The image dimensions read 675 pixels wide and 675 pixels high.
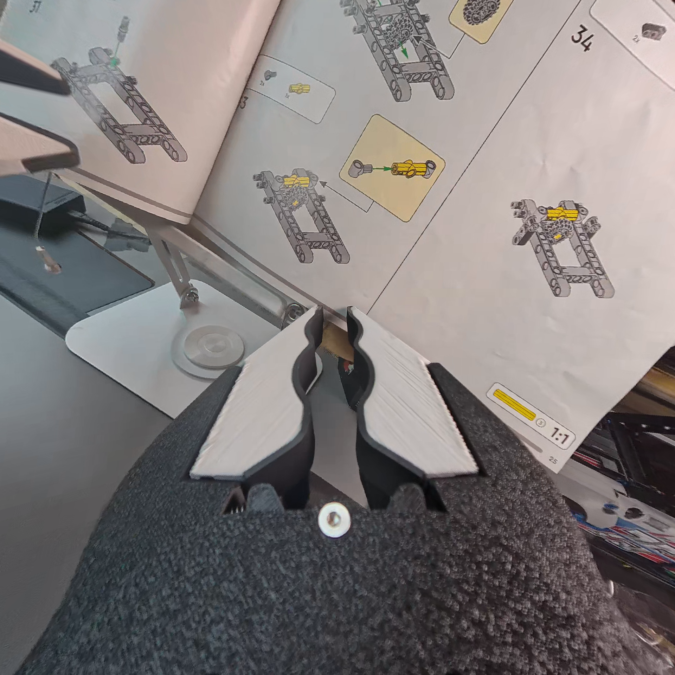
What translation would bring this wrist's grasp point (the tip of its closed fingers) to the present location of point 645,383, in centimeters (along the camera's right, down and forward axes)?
(19.5, 4.3, 2.7)

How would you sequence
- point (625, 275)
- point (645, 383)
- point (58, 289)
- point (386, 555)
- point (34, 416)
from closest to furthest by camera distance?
1. point (386, 555)
2. point (625, 275)
3. point (645, 383)
4. point (34, 416)
5. point (58, 289)

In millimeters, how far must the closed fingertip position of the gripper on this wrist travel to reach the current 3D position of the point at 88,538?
220

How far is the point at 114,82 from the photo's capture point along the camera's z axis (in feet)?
0.436

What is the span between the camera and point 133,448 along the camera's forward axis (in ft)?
0.747

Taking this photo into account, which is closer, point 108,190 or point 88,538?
point 108,190

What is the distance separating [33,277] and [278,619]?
1.379 ft

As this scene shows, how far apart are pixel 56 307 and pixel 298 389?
0.343m

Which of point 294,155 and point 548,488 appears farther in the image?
point 294,155

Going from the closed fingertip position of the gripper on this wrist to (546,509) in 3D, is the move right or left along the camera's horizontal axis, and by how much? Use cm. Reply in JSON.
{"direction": "right", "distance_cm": 4.2}

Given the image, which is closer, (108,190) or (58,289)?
(108,190)

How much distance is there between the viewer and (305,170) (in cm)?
14.6

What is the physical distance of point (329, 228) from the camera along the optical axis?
147 mm

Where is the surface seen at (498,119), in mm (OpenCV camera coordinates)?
(72, -98, 127)

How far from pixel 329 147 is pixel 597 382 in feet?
0.563

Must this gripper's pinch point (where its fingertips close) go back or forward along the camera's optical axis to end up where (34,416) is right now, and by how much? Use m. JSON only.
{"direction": "forward", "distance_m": 0.066}

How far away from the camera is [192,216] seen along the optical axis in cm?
16.5

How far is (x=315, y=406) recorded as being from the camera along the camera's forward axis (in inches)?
12.64

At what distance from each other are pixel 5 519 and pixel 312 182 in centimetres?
27.6

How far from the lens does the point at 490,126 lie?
128 mm

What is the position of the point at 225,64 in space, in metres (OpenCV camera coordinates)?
(-0.055, -0.135, 0.140)

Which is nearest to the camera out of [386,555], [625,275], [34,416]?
[386,555]

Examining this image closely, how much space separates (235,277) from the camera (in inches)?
6.22

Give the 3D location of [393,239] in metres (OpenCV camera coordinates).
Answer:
(0.028, -0.049, 0.143)

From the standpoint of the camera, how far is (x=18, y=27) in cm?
14.0

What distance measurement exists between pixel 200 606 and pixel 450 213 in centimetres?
15.6

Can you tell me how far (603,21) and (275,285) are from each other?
0.180m
